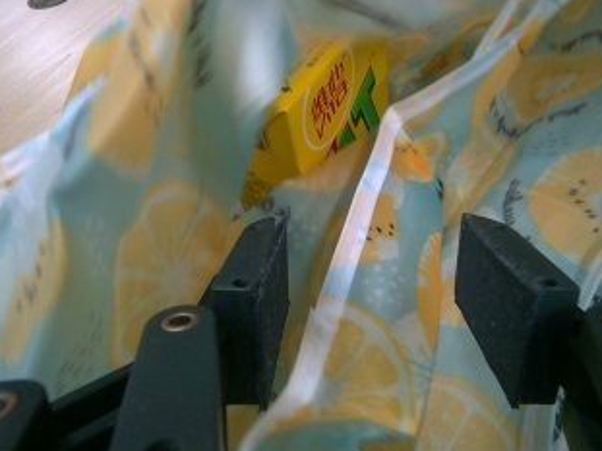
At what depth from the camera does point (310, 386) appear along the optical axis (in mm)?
106

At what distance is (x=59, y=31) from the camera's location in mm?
384

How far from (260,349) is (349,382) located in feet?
0.137

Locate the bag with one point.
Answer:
[159, 273]

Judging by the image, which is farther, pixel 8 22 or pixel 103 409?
pixel 8 22

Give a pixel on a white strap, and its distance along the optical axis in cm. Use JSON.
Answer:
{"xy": [345, 283], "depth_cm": 11.1}

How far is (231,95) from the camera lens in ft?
0.381

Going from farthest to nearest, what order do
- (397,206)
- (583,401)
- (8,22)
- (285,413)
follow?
(8,22), (397,206), (285,413), (583,401)

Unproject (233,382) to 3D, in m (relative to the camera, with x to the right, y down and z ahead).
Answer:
(-0.012, 0.028, 0.076)

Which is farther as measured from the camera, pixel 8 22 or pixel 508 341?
pixel 8 22

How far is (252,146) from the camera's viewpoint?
0.126 m

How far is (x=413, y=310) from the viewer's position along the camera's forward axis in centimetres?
11.5

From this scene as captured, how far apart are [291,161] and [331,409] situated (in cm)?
7.2

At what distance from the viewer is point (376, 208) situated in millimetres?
121

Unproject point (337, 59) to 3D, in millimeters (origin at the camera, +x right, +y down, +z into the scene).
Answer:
(12, -52, 129)

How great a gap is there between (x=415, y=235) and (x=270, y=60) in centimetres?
6.6

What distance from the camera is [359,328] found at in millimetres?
109

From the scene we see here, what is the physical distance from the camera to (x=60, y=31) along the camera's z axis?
0.383 meters

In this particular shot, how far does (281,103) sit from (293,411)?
8.2cm

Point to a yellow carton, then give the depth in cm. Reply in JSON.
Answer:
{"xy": [331, 109], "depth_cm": 13.7}
